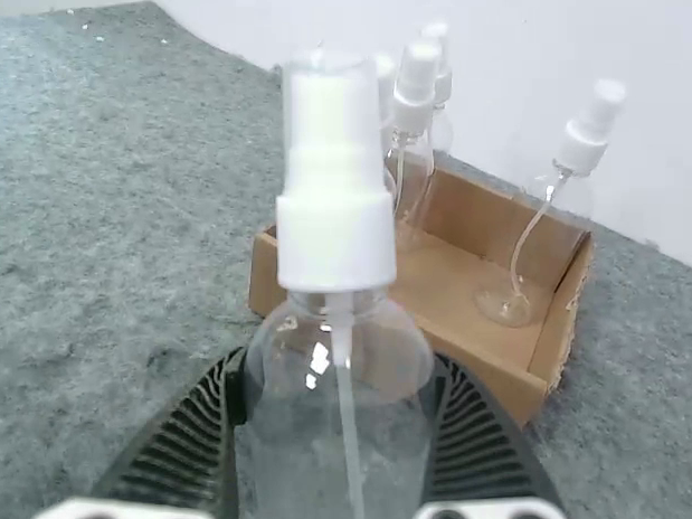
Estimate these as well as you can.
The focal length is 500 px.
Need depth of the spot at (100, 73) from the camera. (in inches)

The spot at (100, 73) sits about 19.3in away.

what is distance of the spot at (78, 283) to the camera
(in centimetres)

That's 29.5cm.

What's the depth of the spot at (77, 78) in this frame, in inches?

Depth: 18.7in.

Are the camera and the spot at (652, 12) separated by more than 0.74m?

No

